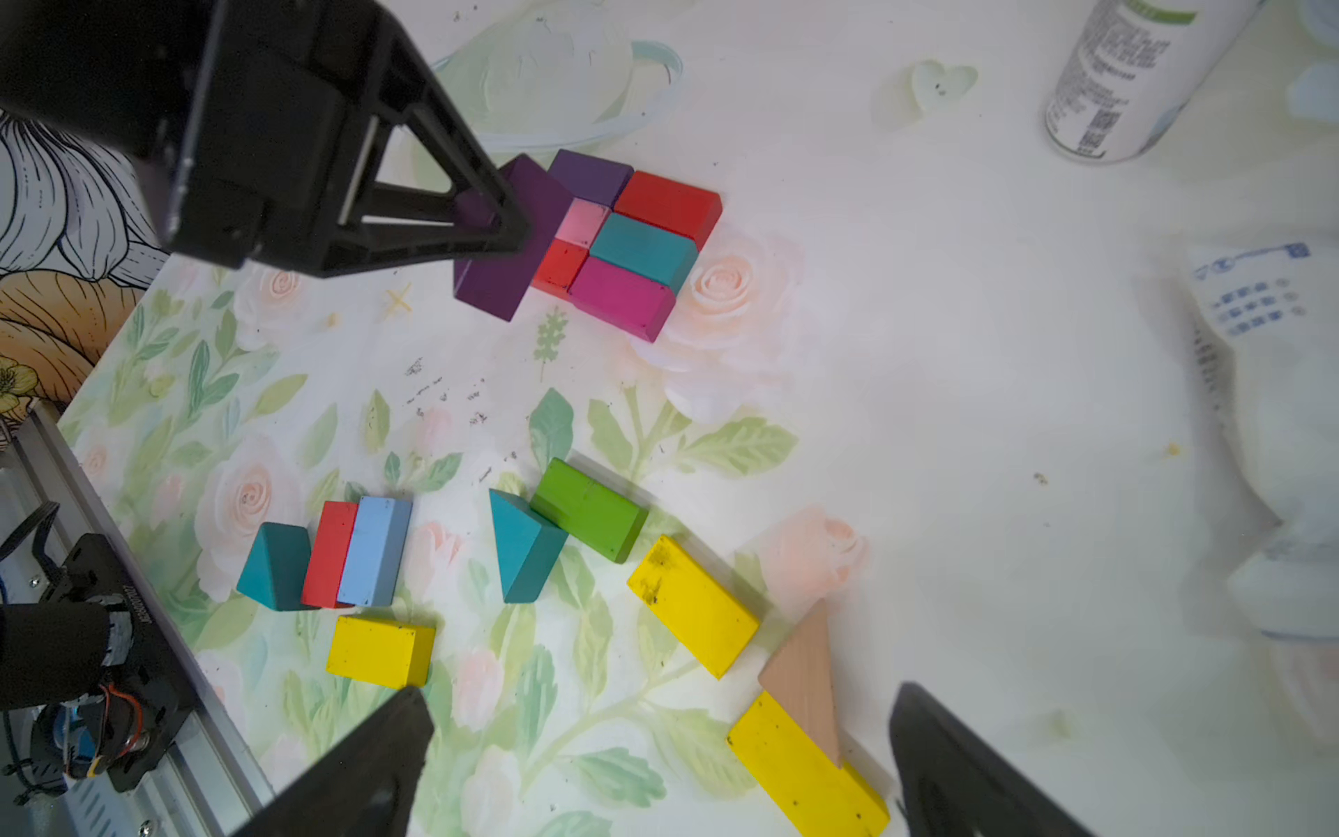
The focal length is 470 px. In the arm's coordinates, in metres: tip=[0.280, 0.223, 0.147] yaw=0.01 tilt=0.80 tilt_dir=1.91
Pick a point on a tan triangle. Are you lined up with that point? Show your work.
Tan triangle: at (797, 672)
Going straight down, the gripper lands at: (745, 639)
Gap right in the picture ≈ 0.022 m
Gap up in the picture ≈ -0.009 m
Picture right, in the arm's axes = (cos(yaw), sin(yaw)) = (cos(0.01), sin(0.01)) = (1.000, 0.010)
Picture up, in the arm's axes = (-sin(yaw), cos(yaw)) = (-0.010, 1.000)
Move = gap right · picture right + gap up · picture up = 0.022 · (1.000, 0.010) + (-0.009) · (-0.010, 1.000) = (0.022, -0.009) m
Target = tip + move = (0.280, 0.223) + (0.022, -0.009) = (0.302, 0.214) m
Distance to move = √(0.022² + (-0.009)²) = 0.024 m
Lined up (within 0.02 m)? 0.024 ≥ 0.02, so no
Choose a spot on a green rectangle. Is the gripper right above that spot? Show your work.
Green rectangle: at (588, 510)
Going straight down, the gripper lands at: (745, 639)
Gap right in the picture ≈ -0.079 m
Gap up in the picture ≈ 0.056 m
Picture right, in the arm's axes = (cos(yaw), sin(yaw)) = (cos(0.01), sin(0.01)) = (1.000, 0.010)
Picture up, in the arm's axes = (-sin(yaw), cos(yaw)) = (-0.010, 1.000)
Move = gap right · picture right + gap up · picture up = -0.079 · (1.000, 0.010) + 0.056 · (-0.010, 1.000) = (-0.080, 0.055) m
Target = tip + move = (0.280, 0.223) + (-0.080, 0.055) = (0.200, 0.278) m
Distance to move = √((-0.080)² + 0.055²) = 0.097 m
Lined up (within 0.02 m)? 0.097 ≥ 0.02, so no
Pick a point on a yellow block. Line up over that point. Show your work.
Yellow block: at (379, 652)
Going straight down, the gripper lands at: (745, 639)
Gap right in the picture ≈ -0.205 m
Gap up in the picture ≈ -0.015 m
Picture right, in the arm's axes = (cos(yaw), sin(yaw)) = (cos(0.01), sin(0.01)) = (1.000, 0.010)
Picture up, in the arm's axes = (-sin(yaw), cos(yaw)) = (-0.010, 1.000)
Move = gap right · picture right + gap up · picture up = -0.205 · (1.000, 0.010) + (-0.015) · (-0.010, 1.000) = (-0.205, -0.017) m
Target = tip + move = (0.280, 0.223) + (-0.205, -0.017) = (0.075, 0.206) m
Distance to move = √((-0.205)² + (-0.017)²) = 0.206 m
Already lined up (within 0.02 m)? 0.206 ≥ 0.02, so no
